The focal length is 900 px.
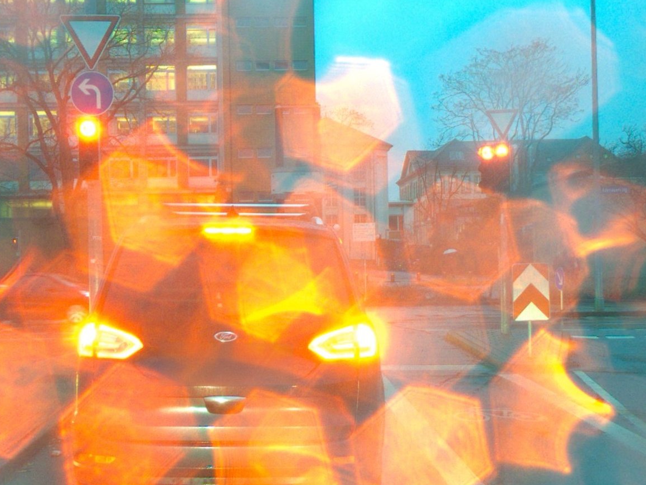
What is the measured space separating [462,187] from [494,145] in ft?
2.26

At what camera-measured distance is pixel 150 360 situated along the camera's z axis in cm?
461

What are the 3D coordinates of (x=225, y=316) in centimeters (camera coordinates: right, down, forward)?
(-51, 37, 471)

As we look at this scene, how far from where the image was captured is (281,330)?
4728 mm

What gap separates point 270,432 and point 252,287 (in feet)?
2.35

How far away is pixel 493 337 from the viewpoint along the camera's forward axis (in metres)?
12.6

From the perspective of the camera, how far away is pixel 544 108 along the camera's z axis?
1544 cm

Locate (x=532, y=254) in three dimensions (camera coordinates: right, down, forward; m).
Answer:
(2.91, 0.16, 12.60)

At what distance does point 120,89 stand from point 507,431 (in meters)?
6.99

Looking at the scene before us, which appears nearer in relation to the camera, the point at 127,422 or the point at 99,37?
the point at 127,422

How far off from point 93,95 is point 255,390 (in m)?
8.68

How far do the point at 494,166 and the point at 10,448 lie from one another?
8023 millimetres

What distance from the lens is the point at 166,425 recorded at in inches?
179

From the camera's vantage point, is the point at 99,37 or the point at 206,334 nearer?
the point at 206,334

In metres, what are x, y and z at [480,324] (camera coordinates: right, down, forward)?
(2.20, 1.09, 12.65)

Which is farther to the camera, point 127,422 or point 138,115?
point 138,115

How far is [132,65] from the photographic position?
12525 millimetres

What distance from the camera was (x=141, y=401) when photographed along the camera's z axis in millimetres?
4618

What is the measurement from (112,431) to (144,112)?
27.8 feet

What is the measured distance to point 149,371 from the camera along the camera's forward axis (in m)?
4.64

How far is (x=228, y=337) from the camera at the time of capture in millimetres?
4666
